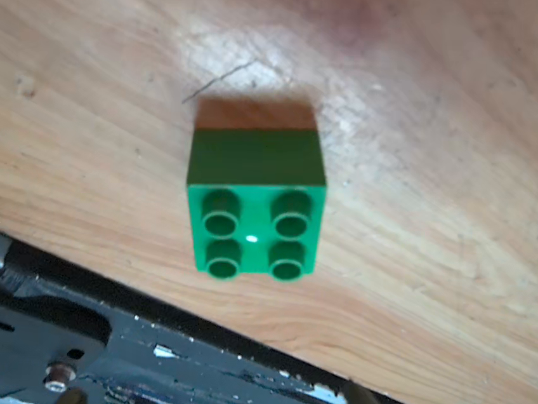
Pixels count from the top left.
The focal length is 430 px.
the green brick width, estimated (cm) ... 3.0
